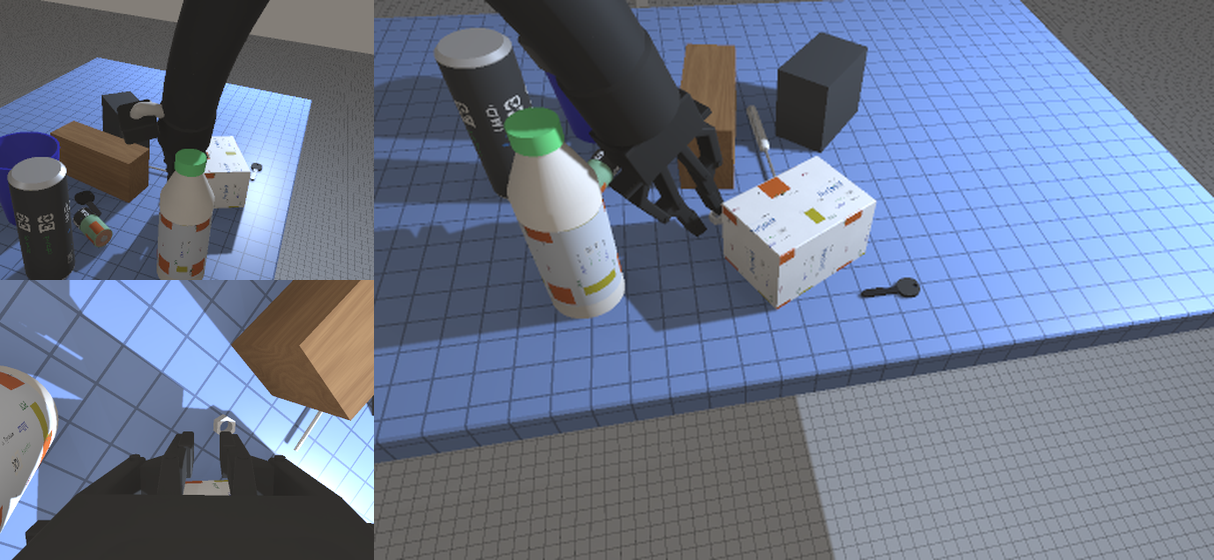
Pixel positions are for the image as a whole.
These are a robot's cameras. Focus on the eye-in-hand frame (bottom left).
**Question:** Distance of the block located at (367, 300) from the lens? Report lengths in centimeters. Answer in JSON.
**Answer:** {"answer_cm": 10.6}

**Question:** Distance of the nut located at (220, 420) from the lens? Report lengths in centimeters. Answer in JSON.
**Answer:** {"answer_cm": 16.8}

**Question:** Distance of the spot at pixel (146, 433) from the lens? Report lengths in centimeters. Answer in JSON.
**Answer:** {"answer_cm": 16.4}

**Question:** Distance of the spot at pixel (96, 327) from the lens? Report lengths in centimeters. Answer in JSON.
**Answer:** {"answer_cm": 14.0}

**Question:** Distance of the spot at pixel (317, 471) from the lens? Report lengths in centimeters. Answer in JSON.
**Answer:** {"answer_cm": 21.3}

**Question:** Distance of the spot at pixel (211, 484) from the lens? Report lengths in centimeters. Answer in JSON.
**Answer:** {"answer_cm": 17.9}

